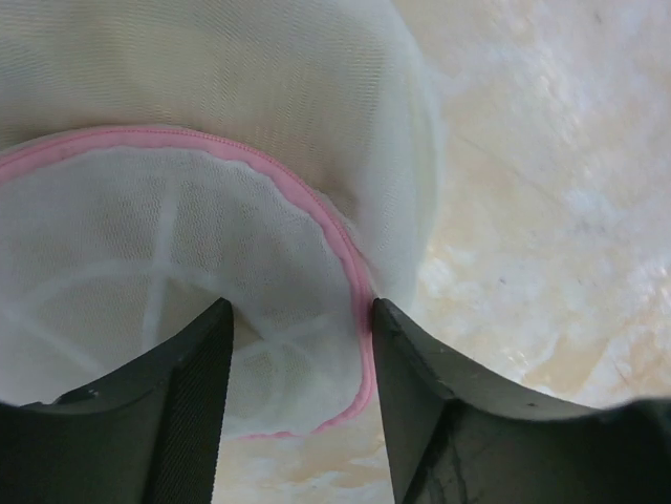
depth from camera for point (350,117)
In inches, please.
6.2 inches
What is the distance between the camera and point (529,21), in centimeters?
16.3 centimeters
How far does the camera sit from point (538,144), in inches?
7.0 inches
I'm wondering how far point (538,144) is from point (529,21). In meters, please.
0.044 meters
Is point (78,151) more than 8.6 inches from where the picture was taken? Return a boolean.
false
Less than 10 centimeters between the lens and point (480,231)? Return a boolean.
false
